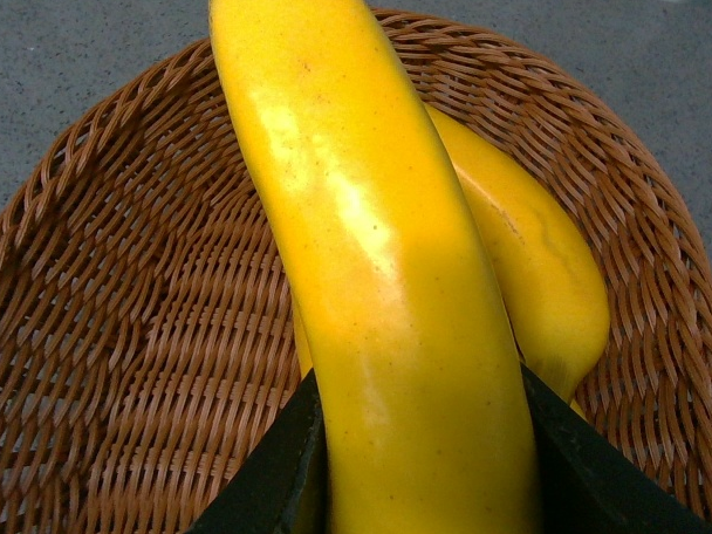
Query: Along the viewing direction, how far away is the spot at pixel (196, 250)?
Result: 22.0 cm
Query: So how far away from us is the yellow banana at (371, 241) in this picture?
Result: 7.4 cm
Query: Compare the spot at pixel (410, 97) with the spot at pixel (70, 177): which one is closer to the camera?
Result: the spot at pixel (410, 97)
